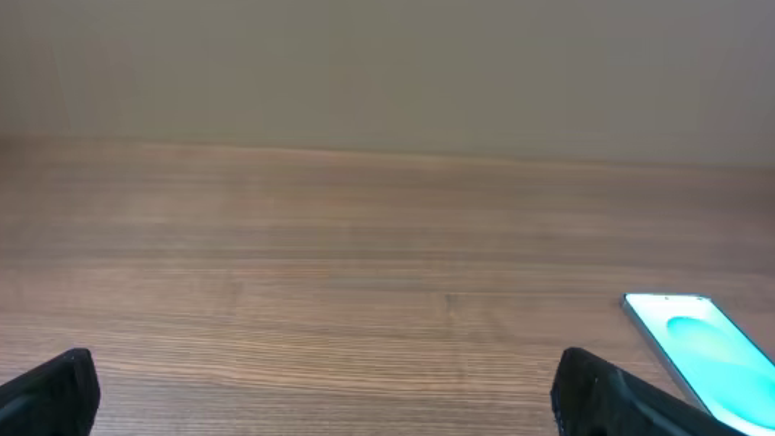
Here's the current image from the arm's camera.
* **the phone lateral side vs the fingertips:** right
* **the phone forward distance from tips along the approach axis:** 16.2 cm
